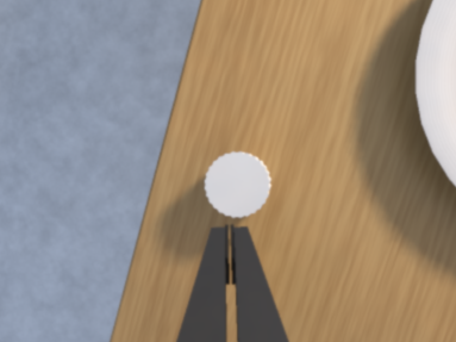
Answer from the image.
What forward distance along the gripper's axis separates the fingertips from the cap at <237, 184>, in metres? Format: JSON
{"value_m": 0.040}
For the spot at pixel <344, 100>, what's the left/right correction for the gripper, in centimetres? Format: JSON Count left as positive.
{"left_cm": -6.0}
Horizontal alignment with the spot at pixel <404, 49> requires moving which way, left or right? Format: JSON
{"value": "right"}
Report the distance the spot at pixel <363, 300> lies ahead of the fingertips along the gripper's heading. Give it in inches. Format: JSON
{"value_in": 0.4}
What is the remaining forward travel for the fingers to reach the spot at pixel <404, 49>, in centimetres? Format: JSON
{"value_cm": 8.7}
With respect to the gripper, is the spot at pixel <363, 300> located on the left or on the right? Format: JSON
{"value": "right"}
